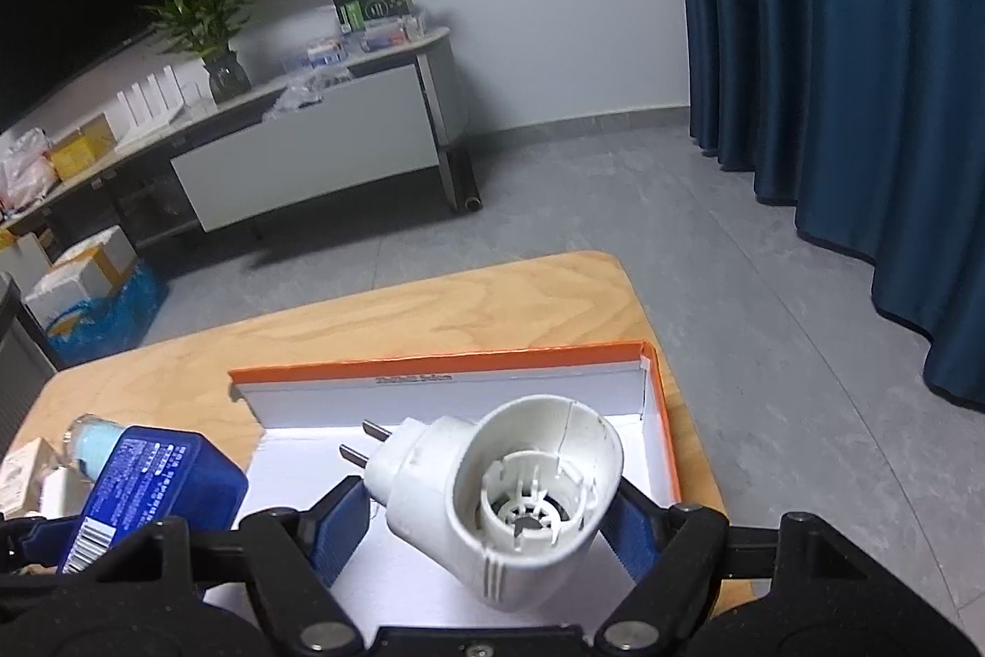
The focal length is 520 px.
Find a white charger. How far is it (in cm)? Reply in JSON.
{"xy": [505, 499], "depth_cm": 11.5}
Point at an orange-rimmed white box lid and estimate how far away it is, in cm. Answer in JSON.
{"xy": [310, 411], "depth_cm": 28.5}
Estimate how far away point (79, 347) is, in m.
1.048
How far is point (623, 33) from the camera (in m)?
1.260
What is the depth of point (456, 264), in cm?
111.6
